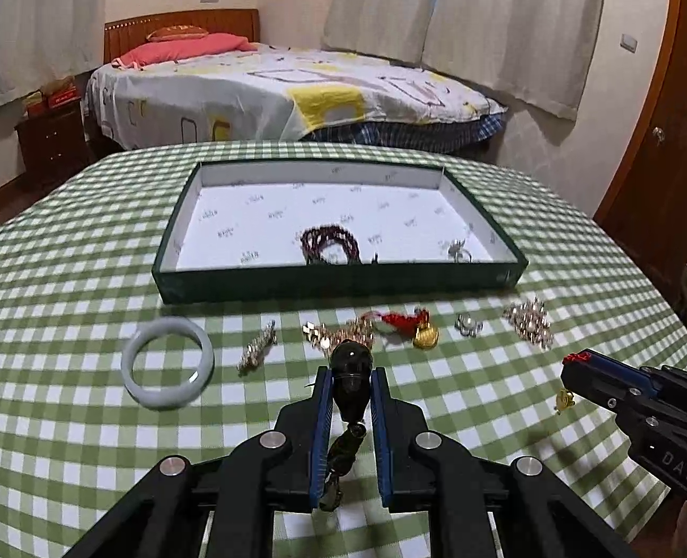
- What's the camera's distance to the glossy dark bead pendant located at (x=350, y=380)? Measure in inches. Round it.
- 5 in
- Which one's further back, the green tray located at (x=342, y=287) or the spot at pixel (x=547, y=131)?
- the spot at pixel (x=547, y=131)
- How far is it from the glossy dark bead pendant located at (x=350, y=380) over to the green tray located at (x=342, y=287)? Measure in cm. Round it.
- 15 cm
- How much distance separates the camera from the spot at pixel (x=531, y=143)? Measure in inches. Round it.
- 58 in
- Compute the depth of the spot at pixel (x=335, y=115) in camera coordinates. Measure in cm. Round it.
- 66 cm
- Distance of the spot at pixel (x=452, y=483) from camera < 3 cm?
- no
